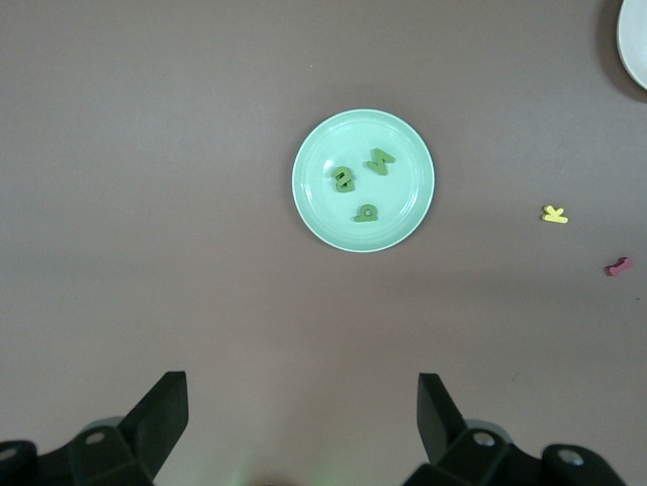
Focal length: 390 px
So how far away from us is the green plate at <308, 203> in this picture?
Answer:
22.6 in
What's the camera's distance to the surface at <133, 213>?
Answer:
23.8 in
Where along the depth axis is the surface at <266, 195>, counting from the camera?
Answer:
23.2 in
Give the depth of the surface at <354, 125> relative to the camera.
Answer:
21.7 in
Which lies at the greater depth: the surface at <39, 458> or the surface at <565, 89>?
Answer:
the surface at <565, 89>
Need depth of the surface at <541, 443> from the camera.
Answer:
25.5 in
what depth is the surface at <86, 300> at
Answer:
25.1 in
